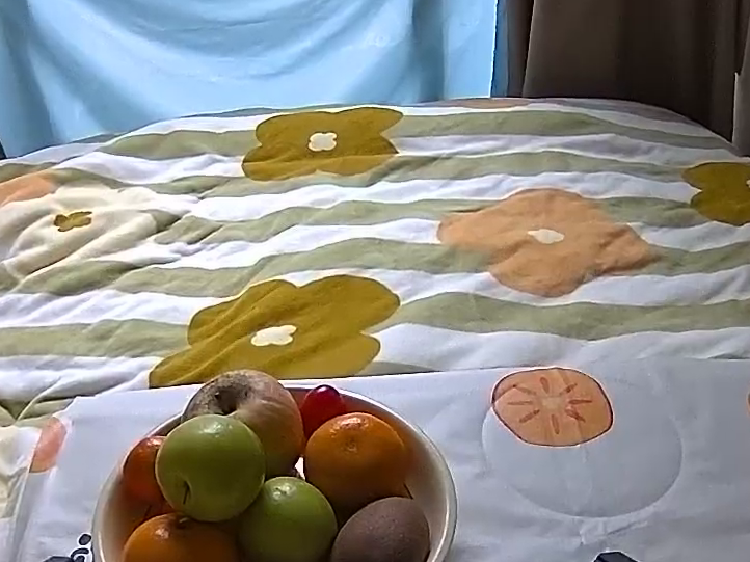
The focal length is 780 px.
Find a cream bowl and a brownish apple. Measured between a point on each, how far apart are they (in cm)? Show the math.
Cream bowl: at (431, 561), depth ≈ 37.9 cm
Brownish apple: at (249, 405), depth ≈ 43.0 cm
Difference in the image plane ≈ 12.2 cm
Depth difference = 43.0 - 37.9 = 5.1 cm
Straight-line distance = √(difference in the image plane² + depth difference²) = √(12.2² + 5.1²) = 13.2 cm
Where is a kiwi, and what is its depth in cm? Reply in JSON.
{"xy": [381, 545], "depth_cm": 38.2}
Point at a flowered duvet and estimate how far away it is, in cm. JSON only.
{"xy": [348, 249], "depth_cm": 102.6}
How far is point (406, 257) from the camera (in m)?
1.004
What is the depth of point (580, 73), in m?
1.501
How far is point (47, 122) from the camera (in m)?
1.645
